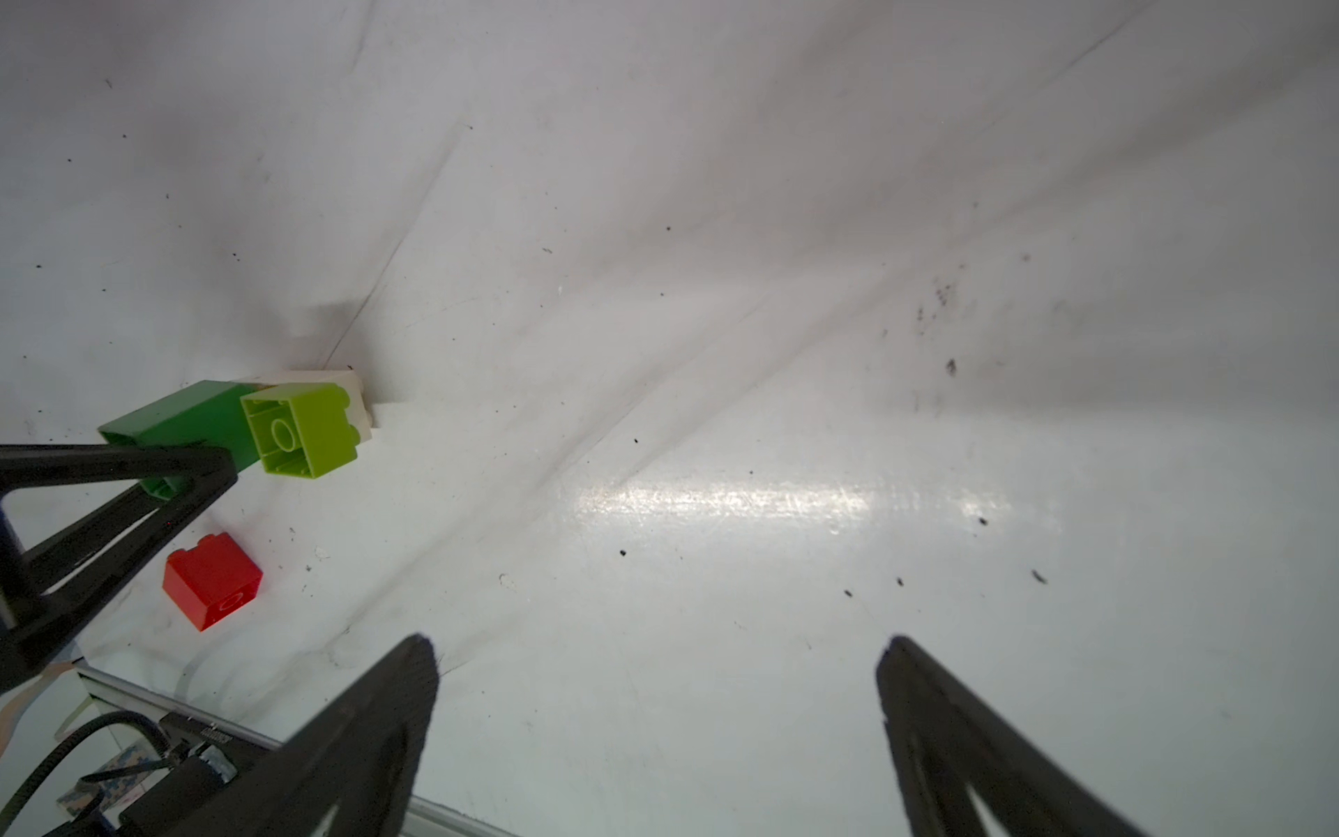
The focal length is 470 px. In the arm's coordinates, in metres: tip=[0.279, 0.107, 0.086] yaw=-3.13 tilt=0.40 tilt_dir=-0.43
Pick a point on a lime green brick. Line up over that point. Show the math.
Lime green brick: at (304, 437)
Going straight down, the gripper lands at: (737, 490)
Offset right in the image: about -0.163 m
Offset up in the image: about 0.010 m
Image right, in the arm's axes = (cos(yaw), sin(yaw)) = (cos(-3.13), sin(-3.13)) = (-1.000, -0.012)
Image up, in the arm's axes = (-sin(yaw), cos(yaw)) = (0.012, -1.000)
Move = offset right * image right + offset up * image up = -0.163 * (-1.000, -0.012) + 0.010 * (0.012, -1.000) = (0.163, -0.008) m
Goal = tip + move = (0.279, 0.107) + (0.163, -0.008) = (0.442, 0.099) m
Distance to move = sqrt(0.163^2 + (-0.008)^2) = 0.163 m
Lined up already (within 0.02 m)? 0.163 >= 0.02, so no
